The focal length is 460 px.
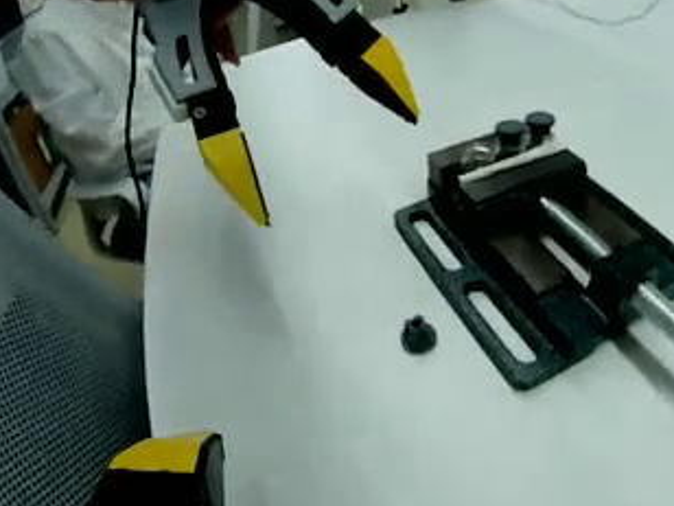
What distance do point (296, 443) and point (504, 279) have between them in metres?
0.135

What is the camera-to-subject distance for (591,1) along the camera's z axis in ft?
2.164

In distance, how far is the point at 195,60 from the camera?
0.204 m

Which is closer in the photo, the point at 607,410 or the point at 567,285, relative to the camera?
the point at 607,410

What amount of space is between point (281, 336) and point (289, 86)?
0.363 meters

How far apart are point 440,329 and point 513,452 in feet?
0.253

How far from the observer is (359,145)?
39.0 cm

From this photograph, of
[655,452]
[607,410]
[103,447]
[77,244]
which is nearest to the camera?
[655,452]

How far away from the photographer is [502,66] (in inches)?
18.35

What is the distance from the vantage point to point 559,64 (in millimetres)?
454

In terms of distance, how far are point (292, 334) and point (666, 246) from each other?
22.5 centimetres

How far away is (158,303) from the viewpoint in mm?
302

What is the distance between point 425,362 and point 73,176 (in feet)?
3.288

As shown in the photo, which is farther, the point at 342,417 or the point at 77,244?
the point at 77,244

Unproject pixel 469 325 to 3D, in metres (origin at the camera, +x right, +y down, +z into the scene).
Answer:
(0.067, 0.038, 0.229)

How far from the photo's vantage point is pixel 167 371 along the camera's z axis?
258 millimetres

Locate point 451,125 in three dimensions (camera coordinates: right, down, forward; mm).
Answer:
(98, -111, 386)

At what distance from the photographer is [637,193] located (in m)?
0.273

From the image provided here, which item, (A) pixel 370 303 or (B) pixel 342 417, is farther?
(A) pixel 370 303

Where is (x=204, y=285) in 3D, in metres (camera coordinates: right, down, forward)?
(-0.090, 0.022, 0.304)

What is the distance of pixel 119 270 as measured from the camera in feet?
5.031

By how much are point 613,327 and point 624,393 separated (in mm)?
40

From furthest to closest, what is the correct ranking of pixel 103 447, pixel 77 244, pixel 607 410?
1. pixel 77 244
2. pixel 103 447
3. pixel 607 410
